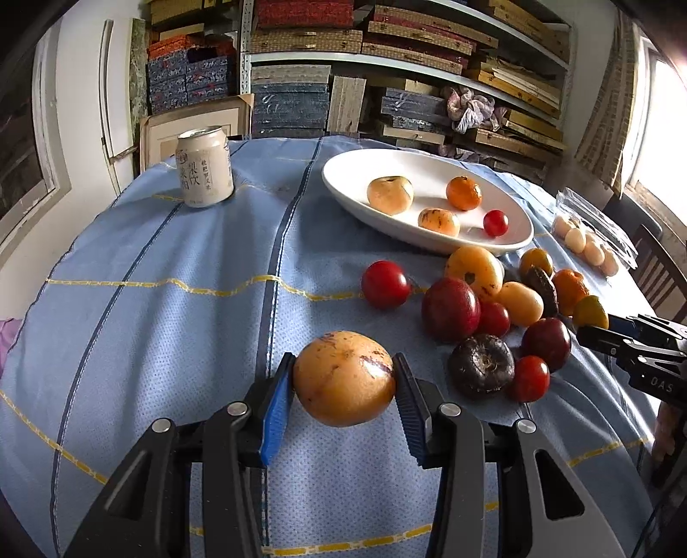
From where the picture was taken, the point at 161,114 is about 89 cm away.
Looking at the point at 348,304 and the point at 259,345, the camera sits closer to the point at 259,345.
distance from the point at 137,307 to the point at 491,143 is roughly 158 cm
